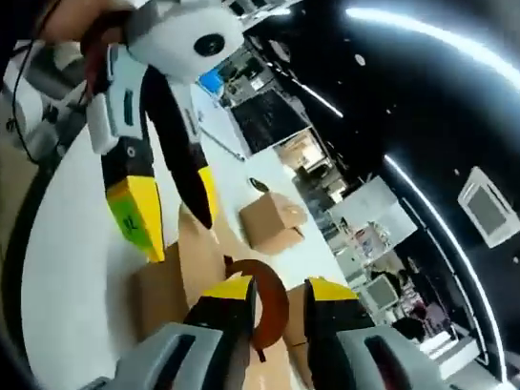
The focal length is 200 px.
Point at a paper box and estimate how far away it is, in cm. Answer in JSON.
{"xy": [271, 220], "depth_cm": 38.0}
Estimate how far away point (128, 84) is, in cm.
8.4
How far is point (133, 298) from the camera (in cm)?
12.1
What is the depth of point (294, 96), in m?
5.006
